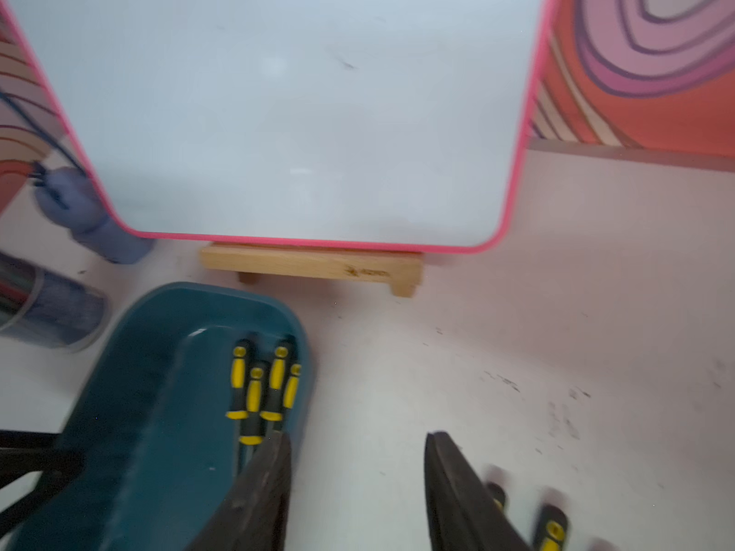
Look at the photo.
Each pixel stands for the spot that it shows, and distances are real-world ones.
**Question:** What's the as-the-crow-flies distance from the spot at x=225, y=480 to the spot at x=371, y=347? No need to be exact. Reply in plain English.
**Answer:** Just about 15 centimetres.

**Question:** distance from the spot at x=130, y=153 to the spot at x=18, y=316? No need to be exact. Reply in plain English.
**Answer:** I get 18 centimetres.

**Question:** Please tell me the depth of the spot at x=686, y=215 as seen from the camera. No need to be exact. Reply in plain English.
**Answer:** Around 29 centimetres.

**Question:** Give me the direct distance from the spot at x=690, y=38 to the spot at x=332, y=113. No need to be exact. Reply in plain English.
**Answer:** About 31 centimetres, straight-line.

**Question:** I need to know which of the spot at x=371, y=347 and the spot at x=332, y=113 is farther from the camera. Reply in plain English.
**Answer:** Probably the spot at x=371, y=347.

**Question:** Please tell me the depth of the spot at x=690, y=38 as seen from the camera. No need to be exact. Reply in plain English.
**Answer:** I'd say 26 centimetres.

